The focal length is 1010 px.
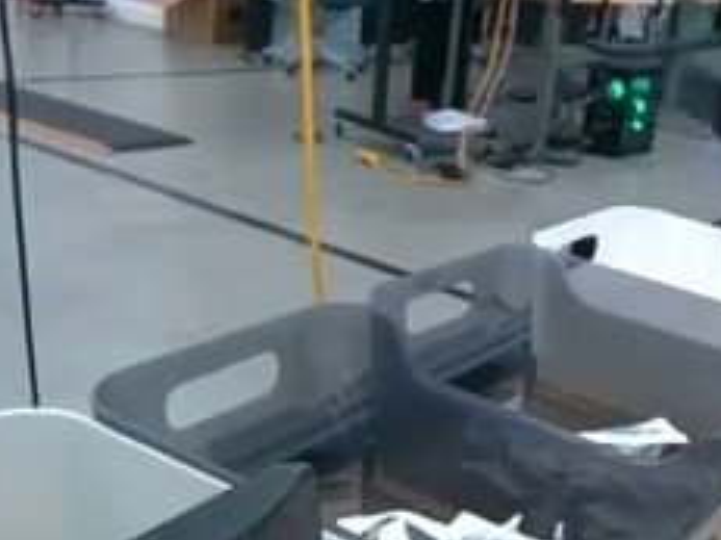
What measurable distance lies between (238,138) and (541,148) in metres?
1.066

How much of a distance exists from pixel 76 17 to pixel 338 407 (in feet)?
17.270

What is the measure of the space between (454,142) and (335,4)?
3.245 feet

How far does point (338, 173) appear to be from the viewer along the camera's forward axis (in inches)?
133.73

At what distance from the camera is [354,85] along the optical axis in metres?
4.152

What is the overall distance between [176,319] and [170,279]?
0.235 metres

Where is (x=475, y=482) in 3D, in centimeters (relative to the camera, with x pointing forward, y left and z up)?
(40.5, -4.7, -8.6)

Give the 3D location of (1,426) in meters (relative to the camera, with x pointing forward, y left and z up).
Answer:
(0.314, 0.100, -0.045)

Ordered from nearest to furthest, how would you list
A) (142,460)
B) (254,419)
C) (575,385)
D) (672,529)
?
(142,460) → (672,529) → (254,419) → (575,385)

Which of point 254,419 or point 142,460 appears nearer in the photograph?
point 142,460

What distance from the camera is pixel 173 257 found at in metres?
2.615

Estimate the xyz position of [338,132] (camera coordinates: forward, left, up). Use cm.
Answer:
(376.5, 5.9, 49.3)

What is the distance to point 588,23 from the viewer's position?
382.5 centimetres

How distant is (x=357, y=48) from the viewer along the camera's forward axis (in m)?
4.188

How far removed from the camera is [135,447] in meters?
0.302

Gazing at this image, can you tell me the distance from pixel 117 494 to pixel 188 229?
8.384ft

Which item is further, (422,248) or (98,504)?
(422,248)

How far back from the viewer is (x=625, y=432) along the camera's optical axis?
0.470 metres

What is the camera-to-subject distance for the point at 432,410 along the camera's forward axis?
41.3cm

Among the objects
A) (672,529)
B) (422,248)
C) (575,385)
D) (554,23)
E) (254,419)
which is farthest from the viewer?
(554,23)

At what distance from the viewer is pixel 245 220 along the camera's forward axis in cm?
290.7

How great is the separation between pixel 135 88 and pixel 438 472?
12.962 feet
